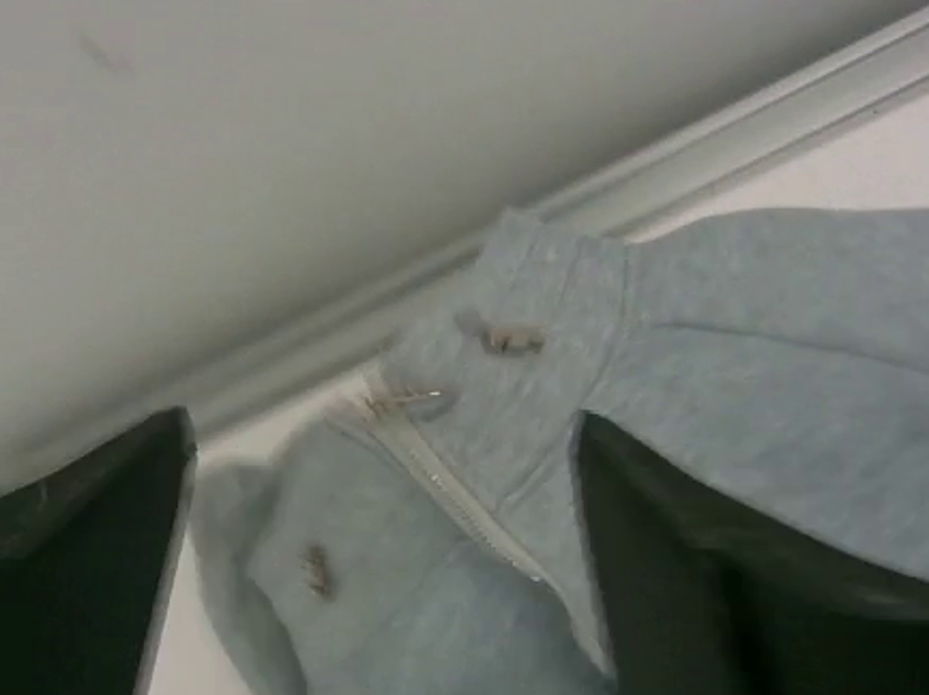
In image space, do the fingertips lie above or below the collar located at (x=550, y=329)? The fingertips appear below the collar located at (x=550, y=329) in the camera image.
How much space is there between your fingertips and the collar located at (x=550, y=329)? Estimated at 32.1 centimetres.
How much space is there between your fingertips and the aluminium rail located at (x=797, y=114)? Estimated at 40.2 centimetres.
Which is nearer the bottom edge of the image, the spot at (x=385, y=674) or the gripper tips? The spot at (x=385, y=674) is nearer the bottom of the image than the gripper tips.
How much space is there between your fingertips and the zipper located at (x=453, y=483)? Estimated at 28.5 centimetres.
